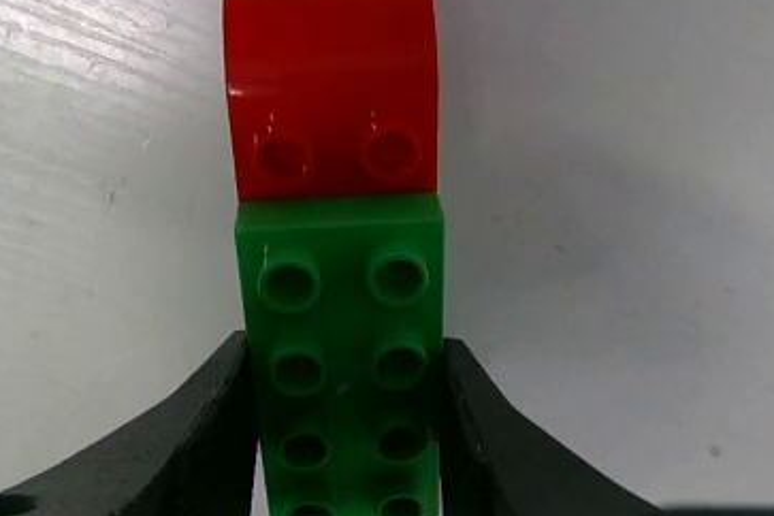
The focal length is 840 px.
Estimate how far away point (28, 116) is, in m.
0.16
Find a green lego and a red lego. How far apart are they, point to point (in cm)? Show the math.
Green lego: at (342, 276), depth ≈ 12.6 cm
Red lego: at (333, 79), depth ≈ 11.9 cm
Offset in the image plane ≈ 2.8 cm
Depth offset = 12.6 - 11.9 = 0.7 cm
Distance = sqrt(offset in the image plane^2 + depth offset^2) = sqrt(2.8^2 + 0.7^2) = 2.9 cm
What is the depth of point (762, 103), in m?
0.17
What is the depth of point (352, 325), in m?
0.13
